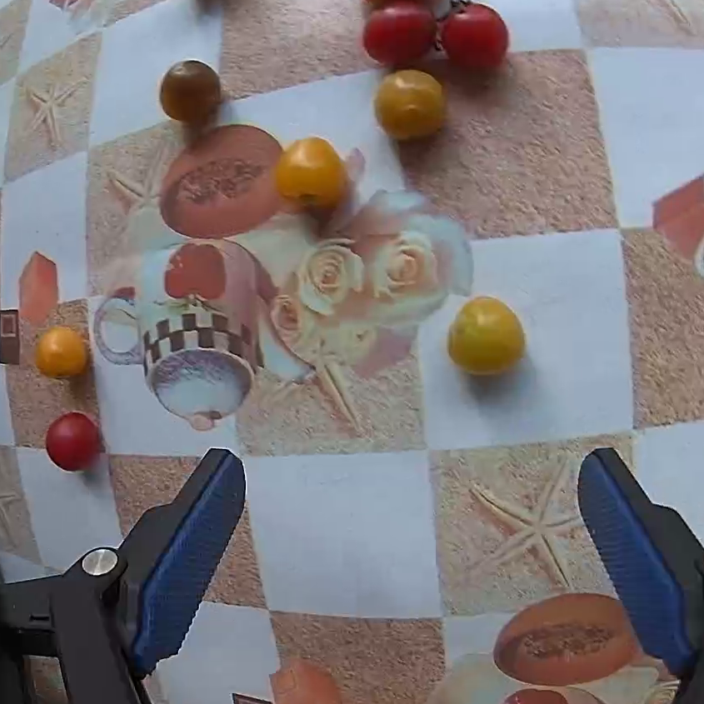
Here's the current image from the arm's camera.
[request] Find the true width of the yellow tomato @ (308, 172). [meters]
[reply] 0.022
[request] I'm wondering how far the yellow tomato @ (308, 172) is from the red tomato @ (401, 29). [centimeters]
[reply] 5.4
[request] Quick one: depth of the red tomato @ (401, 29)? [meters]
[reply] 0.140
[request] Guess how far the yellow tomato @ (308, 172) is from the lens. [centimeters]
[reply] 14.6
